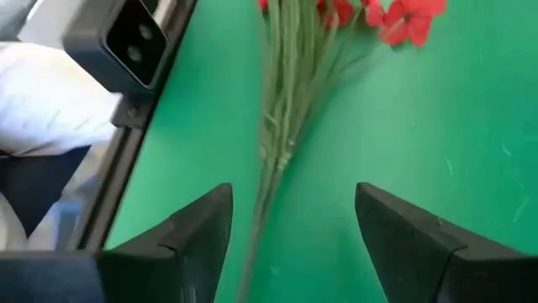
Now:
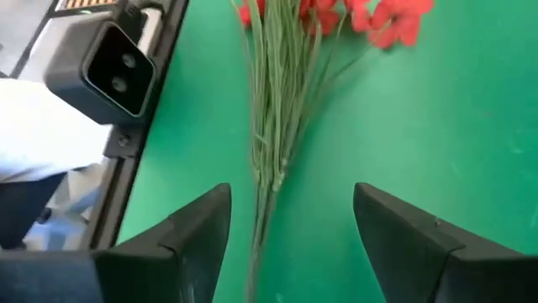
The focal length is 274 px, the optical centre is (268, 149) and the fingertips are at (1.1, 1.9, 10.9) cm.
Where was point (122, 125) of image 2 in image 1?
[131, 96]
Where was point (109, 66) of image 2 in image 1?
[126, 35]
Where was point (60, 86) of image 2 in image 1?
[77, 49]
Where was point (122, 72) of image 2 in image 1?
[137, 42]
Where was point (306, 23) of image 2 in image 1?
[322, 14]
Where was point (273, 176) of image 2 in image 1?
[279, 155]
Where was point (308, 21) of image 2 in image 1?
[324, 11]
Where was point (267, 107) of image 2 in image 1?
[279, 88]
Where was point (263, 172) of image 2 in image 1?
[270, 151]
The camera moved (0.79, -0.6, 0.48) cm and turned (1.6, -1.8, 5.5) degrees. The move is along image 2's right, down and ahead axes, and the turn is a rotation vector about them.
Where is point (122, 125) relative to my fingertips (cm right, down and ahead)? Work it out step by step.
Match in image 1: (131, 96)
Lens distortion: small
Corrected for the turn = (131, 96) rotated by (-1.6, 1.8, -5.5) degrees = (138, 117)
Shift in x = 138 - 122 = 16 px
Pixels from centre = 138 - 268 = -130 px
Depth = (focal length × move right - pixels from centre × move ahead) / shift = (274 × 0.79 - (-130) × 0.48) / 16 = (216.46 - (-62.4)) / 16 = 278.86 / 16 = 17.4 cm
Right of the camera = (x - centre x) × depth / focal length = (122 - 268) × 17.4 / 274 = -9.3 cm
Down from the camera = (y - centre y) × depth / focal length = (125 - 149) × 17.4 / 274 = -1.5 cm
From the fingertips = (right, down, depth) - fingertips = (-9.3, -1.5, 17.4) - (1.1, 1.9, 10.9) = (-10.4, -3.4, 6.5) cm
If I closed now, would that point be between the fingertips? no
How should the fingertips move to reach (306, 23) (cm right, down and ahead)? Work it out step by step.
Match in image 1: (322, 14)
Lens distortion: small
Corrected for the turn = (322, 14) rotated by (-1.6, 1.8, -5.5) degrees = (317, 18)
Shift in x = 317 - 306 = 11 px
Pixels from centre = 317 - 268 = 49 px
Depth = (focal length × move right - pixels from centre × move ahead) / shift = (274 × 0.79 - 49 × 0.48) / 11 = (216.46 - 23.52) / 11 = 192.94 / 11 = 17.5 cm
Right of the camera = (x - centre x) × depth / focal length = (306 - 268) × 17.5 / 274 = 2.4 cm
Down from the camera = (y - centre y) × depth / focal length = (23 - 149) × 17.5 / 274 = -8.0 cm
From the fingertips = (right, down, depth) - fingertips = (2.4, -8.0, 17.5) - (1.1, 1.9, 10.9) = (1.3, -9.9, 6.6) cm
If I closed now, would that point be between the fingertips? no
